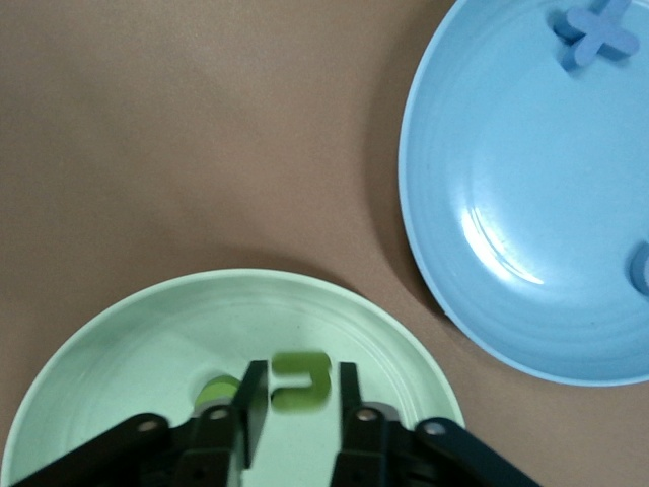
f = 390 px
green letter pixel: [319, 381]
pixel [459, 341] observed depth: 19.8 cm
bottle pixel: not in the image
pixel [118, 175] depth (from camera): 17.4 cm
